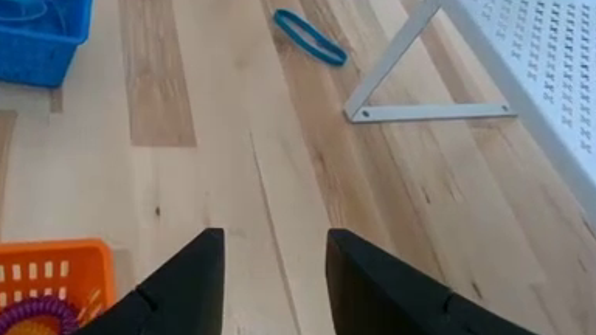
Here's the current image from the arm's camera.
Pixel (19, 279) lies at roughly 0.219 metres from the camera.
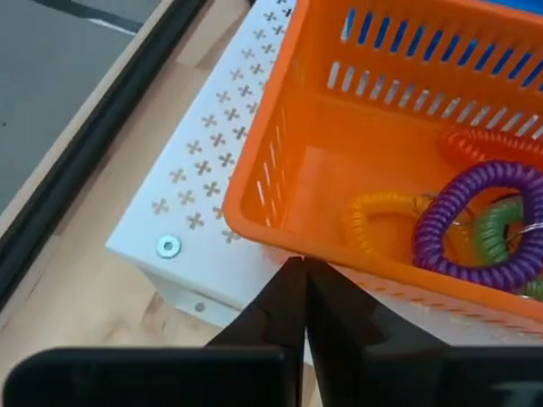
The white stand @ (205, 244) lies at roughly 0.147 metres from the camera.
